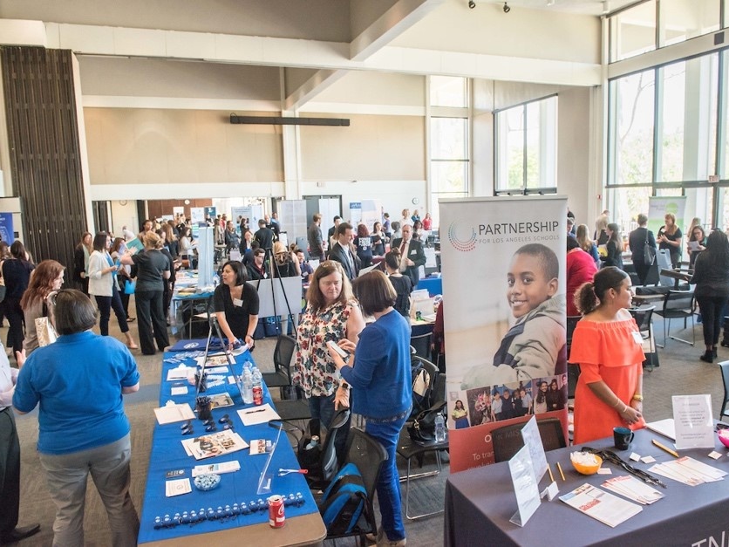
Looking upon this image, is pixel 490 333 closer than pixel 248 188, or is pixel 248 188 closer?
pixel 490 333

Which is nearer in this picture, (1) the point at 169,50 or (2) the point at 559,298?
(2) the point at 559,298

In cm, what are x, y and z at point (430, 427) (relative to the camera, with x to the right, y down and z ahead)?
(43, 100, 354)

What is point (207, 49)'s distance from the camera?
840 cm

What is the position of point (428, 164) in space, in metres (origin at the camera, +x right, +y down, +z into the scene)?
(2.04, -3.45, 17.30)

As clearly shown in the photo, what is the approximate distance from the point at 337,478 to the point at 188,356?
6.96 feet

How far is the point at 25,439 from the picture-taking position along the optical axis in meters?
4.72

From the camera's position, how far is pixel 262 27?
849 cm

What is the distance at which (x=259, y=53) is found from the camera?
8.59 m

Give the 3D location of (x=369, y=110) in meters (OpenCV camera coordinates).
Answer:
(0.15, -4.83, 16.25)

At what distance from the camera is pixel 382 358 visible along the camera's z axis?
267 centimetres

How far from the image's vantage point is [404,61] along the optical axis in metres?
9.98

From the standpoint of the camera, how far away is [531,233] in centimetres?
275

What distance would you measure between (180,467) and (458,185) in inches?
668

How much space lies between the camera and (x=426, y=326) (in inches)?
209

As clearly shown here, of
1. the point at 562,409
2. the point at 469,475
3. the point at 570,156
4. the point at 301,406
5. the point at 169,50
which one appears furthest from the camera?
the point at 570,156

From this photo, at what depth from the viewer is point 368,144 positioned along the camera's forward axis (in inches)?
651

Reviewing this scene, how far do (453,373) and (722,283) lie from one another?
4.71 meters

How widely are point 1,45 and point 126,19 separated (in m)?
1.95

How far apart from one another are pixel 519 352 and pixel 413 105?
15163mm

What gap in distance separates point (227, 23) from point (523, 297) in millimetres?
7453

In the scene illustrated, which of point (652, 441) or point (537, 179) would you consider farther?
point (537, 179)

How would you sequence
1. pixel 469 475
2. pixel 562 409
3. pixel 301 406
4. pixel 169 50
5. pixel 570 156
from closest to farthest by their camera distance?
pixel 469 475 < pixel 562 409 < pixel 301 406 < pixel 169 50 < pixel 570 156
